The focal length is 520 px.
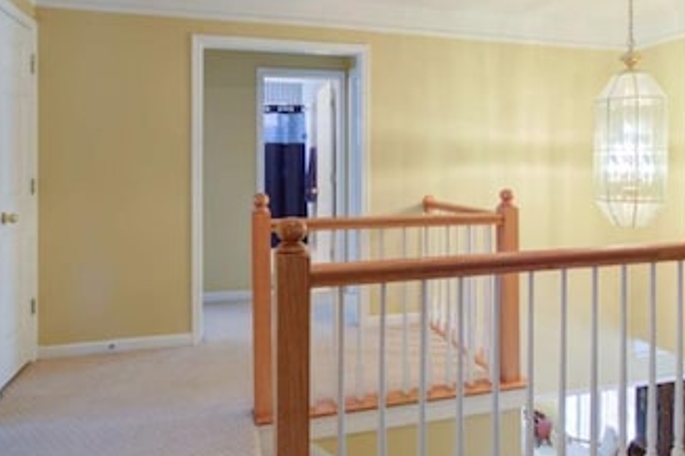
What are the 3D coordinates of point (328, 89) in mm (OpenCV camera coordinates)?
(-133, -1207, 4341)

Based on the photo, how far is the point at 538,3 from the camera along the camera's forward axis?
345cm

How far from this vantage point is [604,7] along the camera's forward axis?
140 inches

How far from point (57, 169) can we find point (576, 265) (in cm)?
280

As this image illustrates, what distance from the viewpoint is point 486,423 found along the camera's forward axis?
2820 millimetres

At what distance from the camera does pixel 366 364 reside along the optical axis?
290cm

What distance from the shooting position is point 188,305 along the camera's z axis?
334 cm

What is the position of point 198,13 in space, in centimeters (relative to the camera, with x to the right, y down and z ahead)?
(-92, -137, 313)

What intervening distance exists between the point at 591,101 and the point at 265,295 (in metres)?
3.15

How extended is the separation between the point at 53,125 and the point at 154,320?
1.33 meters

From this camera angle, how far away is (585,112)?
4.11 metres

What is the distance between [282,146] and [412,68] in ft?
7.00

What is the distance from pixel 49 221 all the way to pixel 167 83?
1.08 metres

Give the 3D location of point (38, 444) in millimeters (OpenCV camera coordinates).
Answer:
(-1245, 864, 2171)

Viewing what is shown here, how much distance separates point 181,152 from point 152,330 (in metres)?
1.13

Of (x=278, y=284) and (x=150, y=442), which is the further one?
(x=150, y=442)

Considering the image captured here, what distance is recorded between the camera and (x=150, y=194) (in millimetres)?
3182

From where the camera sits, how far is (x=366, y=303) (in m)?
3.61

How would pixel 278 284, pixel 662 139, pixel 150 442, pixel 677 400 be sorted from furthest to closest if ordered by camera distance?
pixel 662 139 → pixel 150 442 → pixel 677 400 → pixel 278 284

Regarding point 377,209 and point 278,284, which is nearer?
point 278,284

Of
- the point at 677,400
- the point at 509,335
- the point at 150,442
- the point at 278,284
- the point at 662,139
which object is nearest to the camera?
the point at 278,284

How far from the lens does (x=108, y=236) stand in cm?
313

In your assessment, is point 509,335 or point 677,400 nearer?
point 677,400
